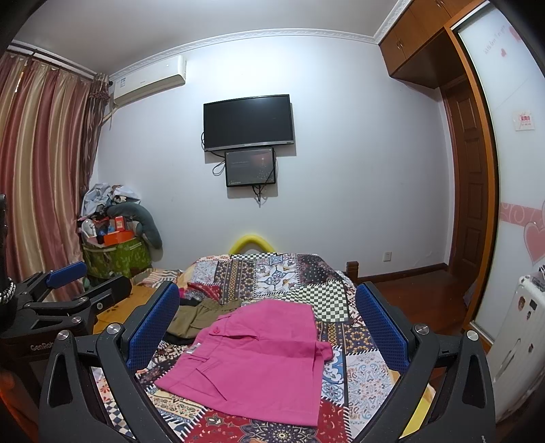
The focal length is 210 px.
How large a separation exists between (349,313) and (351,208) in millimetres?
1259

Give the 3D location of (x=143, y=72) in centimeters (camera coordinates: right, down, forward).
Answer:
(-123.1, -153.4, 140.6)

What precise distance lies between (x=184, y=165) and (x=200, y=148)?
0.205 meters

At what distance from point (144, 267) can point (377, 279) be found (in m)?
2.206

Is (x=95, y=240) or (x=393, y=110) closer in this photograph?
(x=95, y=240)

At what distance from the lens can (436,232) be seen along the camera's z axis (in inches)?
66.86

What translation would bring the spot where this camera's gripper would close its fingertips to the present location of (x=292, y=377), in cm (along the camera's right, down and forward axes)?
(5.3, 27.9, 22.5)

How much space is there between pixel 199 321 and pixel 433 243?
228.3 cm

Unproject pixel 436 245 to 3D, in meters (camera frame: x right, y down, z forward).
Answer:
(1.841, 0.213, 1.727)

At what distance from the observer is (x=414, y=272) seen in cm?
178.5

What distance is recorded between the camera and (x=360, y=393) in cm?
30.3

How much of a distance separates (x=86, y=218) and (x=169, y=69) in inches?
63.55

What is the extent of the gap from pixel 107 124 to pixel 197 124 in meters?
1.200

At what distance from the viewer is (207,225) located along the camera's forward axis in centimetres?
178.6

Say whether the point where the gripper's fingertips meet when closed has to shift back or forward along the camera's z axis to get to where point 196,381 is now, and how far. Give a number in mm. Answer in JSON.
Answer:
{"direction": "forward", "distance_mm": 171}

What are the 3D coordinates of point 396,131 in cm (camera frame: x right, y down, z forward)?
(121.5, -88.2, 154.3)

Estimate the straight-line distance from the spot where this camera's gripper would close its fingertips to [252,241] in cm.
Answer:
164.9

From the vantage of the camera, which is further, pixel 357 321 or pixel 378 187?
pixel 378 187

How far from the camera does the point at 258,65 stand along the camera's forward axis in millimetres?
1495

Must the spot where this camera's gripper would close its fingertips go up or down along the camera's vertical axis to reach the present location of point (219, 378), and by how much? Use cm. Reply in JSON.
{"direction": "down", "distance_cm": 25.6}

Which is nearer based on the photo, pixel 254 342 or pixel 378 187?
pixel 254 342

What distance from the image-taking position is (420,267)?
1.785 m

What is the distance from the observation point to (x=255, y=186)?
5.605ft

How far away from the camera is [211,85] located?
5.093 feet

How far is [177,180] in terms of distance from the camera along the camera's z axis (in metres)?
1.729

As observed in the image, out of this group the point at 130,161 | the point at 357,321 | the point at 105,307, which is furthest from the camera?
the point at 130,161

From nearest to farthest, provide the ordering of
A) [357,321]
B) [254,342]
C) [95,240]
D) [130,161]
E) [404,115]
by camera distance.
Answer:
[254,342] → [357,321] → [95,240] → [404,115] → [130,161]
